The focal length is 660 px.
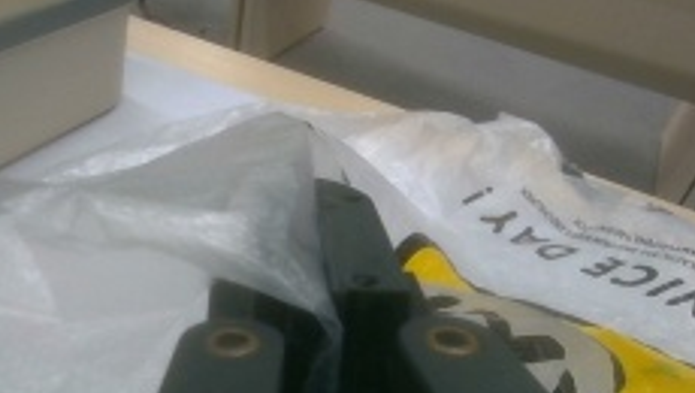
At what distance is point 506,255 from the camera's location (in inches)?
12.76

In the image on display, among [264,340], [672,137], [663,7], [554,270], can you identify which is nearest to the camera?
[264,340]

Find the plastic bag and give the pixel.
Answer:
(107, 282)

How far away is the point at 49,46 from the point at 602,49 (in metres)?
1.428

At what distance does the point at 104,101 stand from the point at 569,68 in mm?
2291

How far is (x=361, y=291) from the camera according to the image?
0.256 ft

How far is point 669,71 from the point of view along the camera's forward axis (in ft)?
4.982

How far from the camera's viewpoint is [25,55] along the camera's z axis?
320 mm

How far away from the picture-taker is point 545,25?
1.561m

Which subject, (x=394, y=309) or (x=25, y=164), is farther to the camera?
(x=25, y=164)

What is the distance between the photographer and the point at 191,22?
7.339 feet

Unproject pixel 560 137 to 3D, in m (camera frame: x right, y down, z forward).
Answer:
(0.611, -0.173, 2.033)

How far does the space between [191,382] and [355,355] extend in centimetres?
2.3

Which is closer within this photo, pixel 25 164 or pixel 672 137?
pixel 25 164

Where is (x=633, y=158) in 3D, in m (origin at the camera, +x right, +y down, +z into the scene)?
(0.806, -0.109, 2.024)

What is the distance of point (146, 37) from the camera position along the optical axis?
526 millimetres

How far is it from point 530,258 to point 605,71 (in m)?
1.372

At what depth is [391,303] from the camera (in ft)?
0.259
